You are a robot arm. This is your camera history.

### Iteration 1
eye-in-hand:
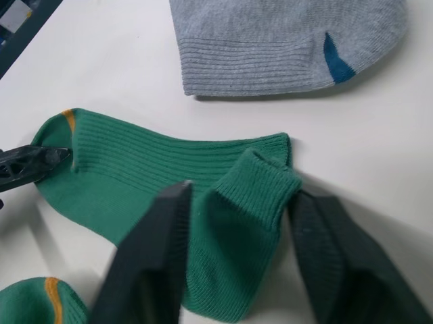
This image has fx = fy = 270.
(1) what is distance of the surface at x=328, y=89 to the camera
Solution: About 130 mm
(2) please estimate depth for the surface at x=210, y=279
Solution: About 103 mm
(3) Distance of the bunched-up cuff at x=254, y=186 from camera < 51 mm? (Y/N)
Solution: N

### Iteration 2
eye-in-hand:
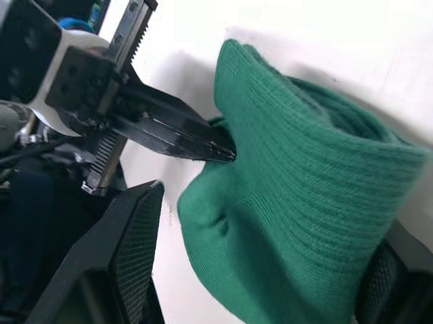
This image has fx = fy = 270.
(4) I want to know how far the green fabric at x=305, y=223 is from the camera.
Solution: About 66 mm
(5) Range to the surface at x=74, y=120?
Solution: About 145 mm
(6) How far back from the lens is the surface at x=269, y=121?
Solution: About 76 mm
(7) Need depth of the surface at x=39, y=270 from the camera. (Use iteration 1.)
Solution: About 193 mm
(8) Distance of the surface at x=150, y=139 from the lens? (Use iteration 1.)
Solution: About 161 mm
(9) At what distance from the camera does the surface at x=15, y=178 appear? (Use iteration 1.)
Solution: About 198 mm
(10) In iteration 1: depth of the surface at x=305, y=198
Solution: About 81 mm
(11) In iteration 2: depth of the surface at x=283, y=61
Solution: About 143 mm
